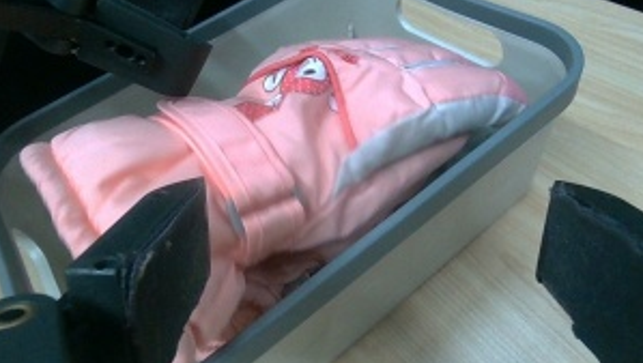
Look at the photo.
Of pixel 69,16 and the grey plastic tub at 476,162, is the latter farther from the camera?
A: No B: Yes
B
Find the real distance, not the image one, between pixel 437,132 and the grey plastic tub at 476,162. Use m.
0.020 meters
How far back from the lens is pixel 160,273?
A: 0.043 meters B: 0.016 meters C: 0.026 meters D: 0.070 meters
D
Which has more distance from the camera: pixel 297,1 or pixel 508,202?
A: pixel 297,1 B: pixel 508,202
A
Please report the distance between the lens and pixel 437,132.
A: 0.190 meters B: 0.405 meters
A
